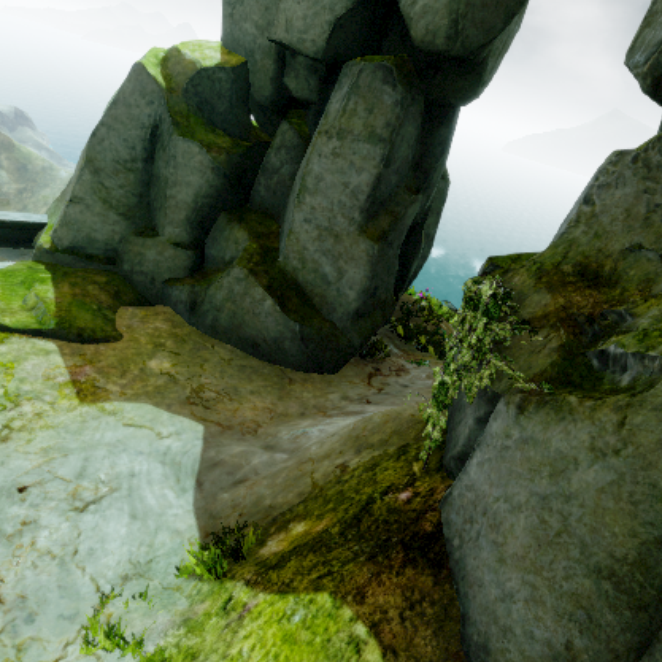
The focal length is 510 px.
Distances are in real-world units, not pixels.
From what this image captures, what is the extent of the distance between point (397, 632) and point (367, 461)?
2190 millimetres

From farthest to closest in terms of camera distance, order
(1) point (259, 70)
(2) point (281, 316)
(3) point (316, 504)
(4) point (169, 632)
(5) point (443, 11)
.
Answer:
(1) point (259, 70) > (2) point (281, 316) > (5) point (443, 11) > (3) point (316, 504) > (4) point (169, 632)

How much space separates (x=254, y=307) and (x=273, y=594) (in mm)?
6777

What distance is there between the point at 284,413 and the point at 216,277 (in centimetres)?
405

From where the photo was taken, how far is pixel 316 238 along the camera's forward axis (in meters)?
11.3

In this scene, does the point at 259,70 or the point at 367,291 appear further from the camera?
the point at 259,70

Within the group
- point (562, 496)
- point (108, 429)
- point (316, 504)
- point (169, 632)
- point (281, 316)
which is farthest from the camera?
point (281, 316)

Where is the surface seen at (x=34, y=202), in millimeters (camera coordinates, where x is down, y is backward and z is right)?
(-11460, -41964, -26325)

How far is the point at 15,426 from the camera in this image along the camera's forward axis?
7.70 m

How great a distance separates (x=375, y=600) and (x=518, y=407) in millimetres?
2122

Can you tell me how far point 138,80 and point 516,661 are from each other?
503 inches

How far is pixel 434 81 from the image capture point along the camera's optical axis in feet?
34.7

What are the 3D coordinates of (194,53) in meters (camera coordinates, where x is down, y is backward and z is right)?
(-7.32, -12.34, -3.59)

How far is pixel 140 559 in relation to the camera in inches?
264

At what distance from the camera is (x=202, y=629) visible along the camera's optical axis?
5674mm

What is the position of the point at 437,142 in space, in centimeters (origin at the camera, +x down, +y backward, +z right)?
(-439, -1146, 241)

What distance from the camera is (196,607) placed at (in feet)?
19.6

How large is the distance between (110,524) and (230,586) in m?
2.05

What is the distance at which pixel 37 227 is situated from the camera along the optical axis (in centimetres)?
1400

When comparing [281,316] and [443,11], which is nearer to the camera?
[443,11]

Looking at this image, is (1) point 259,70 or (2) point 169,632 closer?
(2) point 169,632

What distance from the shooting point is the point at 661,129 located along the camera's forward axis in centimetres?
657

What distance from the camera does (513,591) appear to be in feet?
13.9
